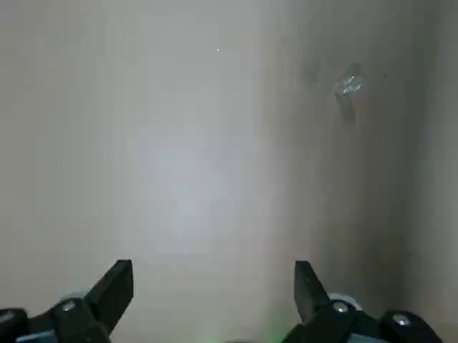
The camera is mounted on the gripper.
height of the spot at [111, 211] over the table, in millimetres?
0 millimeters

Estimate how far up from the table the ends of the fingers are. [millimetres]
442 millimeters

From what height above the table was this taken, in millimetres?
583 millimeters

